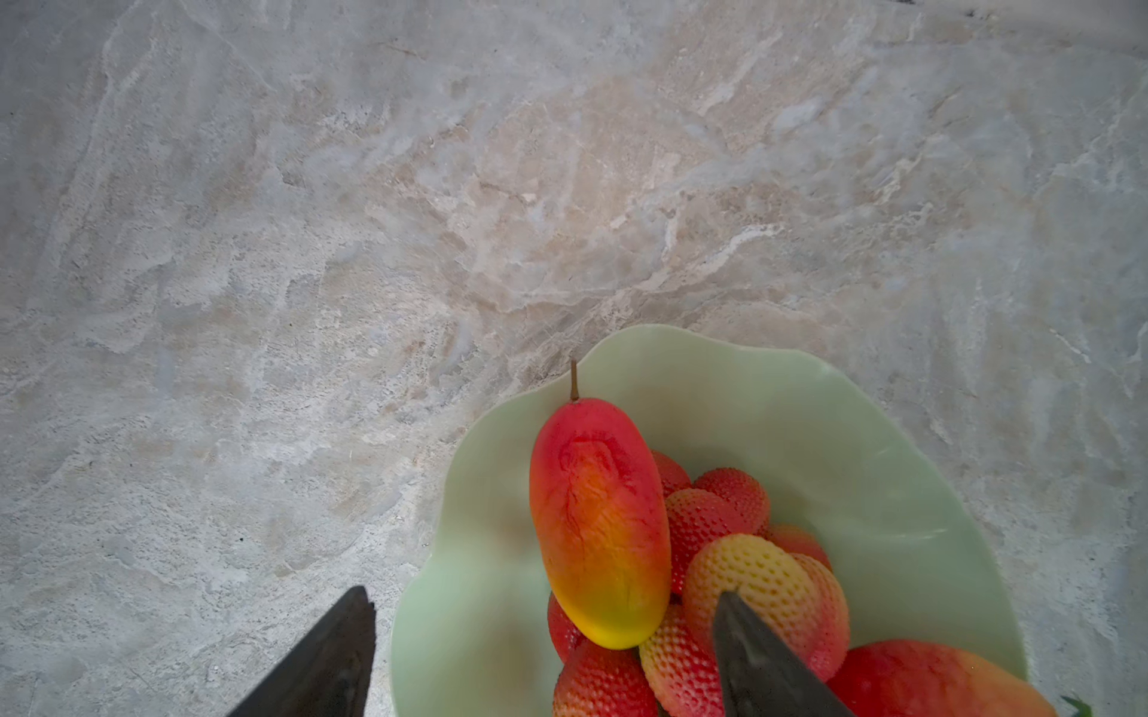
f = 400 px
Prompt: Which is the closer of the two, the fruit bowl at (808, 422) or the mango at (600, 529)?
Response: the mango

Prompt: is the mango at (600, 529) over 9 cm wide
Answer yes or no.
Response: no

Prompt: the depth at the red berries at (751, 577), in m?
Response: 0.118 m

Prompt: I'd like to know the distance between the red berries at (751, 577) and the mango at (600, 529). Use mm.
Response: 46 mm

